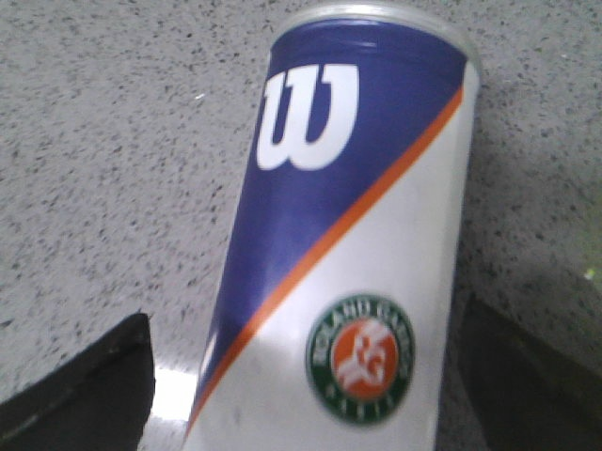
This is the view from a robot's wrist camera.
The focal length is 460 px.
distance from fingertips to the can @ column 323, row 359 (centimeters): 0.6
